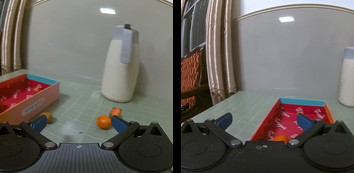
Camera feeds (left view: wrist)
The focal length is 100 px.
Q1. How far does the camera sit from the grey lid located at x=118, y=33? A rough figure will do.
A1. About 28 centimeters.

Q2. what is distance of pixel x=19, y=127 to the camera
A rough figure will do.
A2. Roughly 7 centimeters from the viewpoint.

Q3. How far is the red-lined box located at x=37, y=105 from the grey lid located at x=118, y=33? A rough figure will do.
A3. Just about 32 centimeters.

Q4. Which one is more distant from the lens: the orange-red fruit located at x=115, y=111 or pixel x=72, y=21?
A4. Pixel x=72, y=21 is the more distant one.

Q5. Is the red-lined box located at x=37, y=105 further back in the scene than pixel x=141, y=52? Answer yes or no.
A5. no

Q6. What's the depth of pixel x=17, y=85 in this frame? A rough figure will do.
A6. 31 centimeters.

